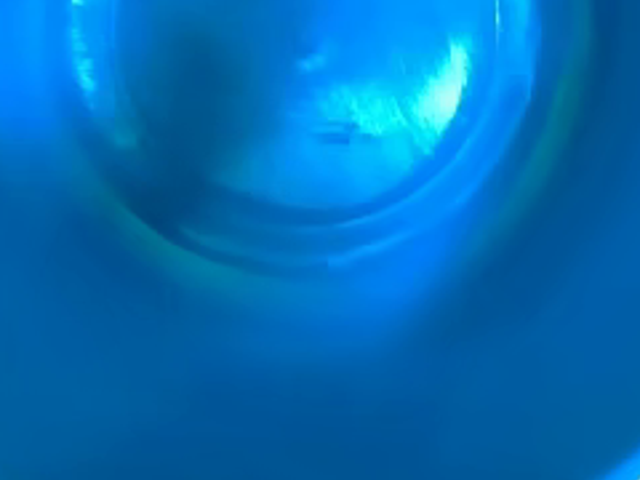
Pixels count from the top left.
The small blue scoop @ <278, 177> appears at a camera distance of 108 mm.
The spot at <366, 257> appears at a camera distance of 107 mm.
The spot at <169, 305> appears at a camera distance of 99 mm.
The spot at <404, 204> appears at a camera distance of 107 mm.
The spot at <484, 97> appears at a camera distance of 105 mm.
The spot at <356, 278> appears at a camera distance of 106 mm.
